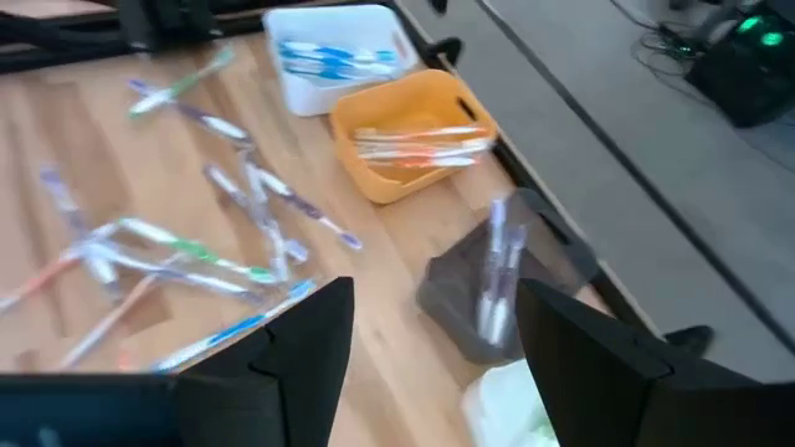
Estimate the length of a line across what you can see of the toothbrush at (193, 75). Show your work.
True size ≈ 18.1 cm
Edges: (130, 116), (233, 51)
Size in pixels = sqrt((233 - 130)^2 + (116 - 51)^2) = 122 px
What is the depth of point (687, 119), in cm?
227.9
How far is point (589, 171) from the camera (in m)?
1.92
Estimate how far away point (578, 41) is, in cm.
243.5
